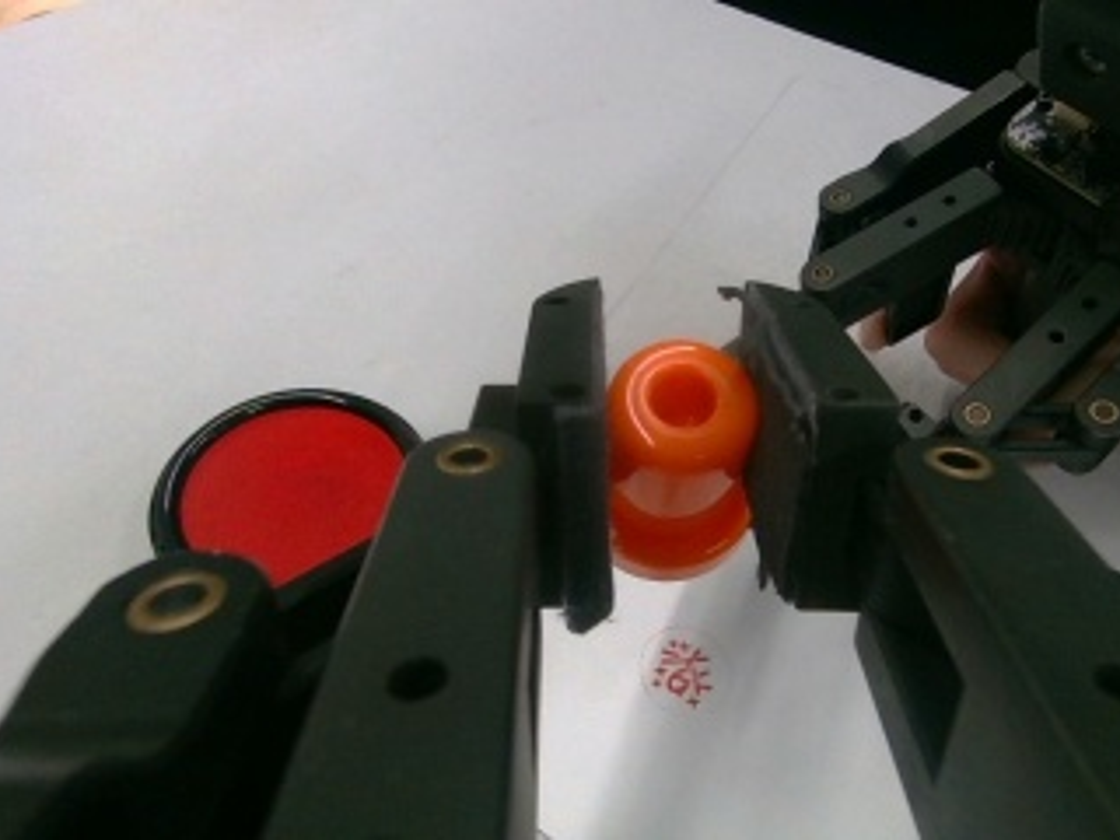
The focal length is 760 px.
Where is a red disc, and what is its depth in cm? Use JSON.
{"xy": [288, 491], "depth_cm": 19.3}
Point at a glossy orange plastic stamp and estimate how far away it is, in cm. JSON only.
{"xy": [684, 407], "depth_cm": 10.2}
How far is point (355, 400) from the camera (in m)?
0.21
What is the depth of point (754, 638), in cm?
20.2
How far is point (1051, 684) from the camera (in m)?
0.05
